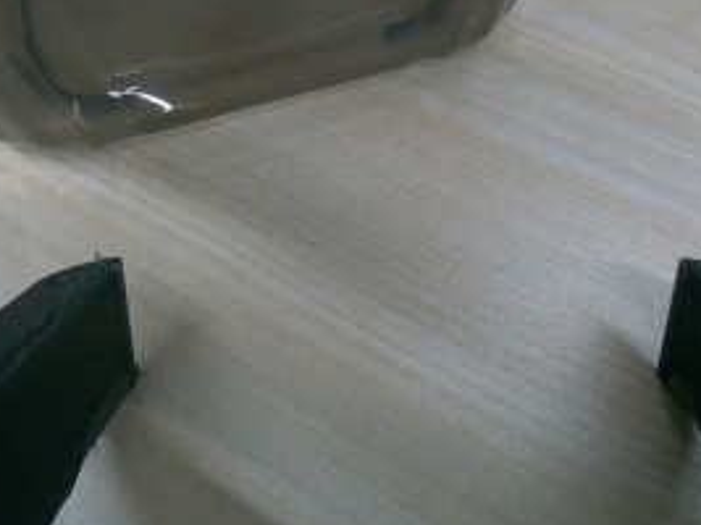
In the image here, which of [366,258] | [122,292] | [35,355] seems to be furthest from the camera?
[366,258]

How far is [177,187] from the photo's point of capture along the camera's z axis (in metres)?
0.118

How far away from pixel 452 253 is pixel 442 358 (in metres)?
0.021

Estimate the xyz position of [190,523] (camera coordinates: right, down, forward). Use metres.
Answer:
(-0.025, 0.041, 0.091)

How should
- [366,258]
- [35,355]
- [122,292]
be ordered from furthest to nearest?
[366,258]
[122,292]
[35,355]

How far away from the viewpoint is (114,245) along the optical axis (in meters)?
0.112

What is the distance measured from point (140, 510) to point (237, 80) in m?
0.090

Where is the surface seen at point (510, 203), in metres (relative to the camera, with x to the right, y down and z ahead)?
(0.033, -0.012, 0.117)

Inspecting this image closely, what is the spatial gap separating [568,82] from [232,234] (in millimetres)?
84

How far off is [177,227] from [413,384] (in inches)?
2.19

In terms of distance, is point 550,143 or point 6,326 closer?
point 6,326

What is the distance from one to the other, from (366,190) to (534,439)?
5.7 cm

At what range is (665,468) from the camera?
0.096m

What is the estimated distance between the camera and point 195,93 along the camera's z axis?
0.128 metres

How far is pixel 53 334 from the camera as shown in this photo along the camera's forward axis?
2.54 inches

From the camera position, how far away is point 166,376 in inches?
3.99

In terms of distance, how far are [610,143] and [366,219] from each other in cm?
5.7

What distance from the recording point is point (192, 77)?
0.130 metres

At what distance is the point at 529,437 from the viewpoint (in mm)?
98

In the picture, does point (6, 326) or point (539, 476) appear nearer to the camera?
point (6, 326)

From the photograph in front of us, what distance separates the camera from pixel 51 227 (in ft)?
0.374

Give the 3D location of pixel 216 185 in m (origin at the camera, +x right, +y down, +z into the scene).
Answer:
(-0.028, -0.016, 0.118)
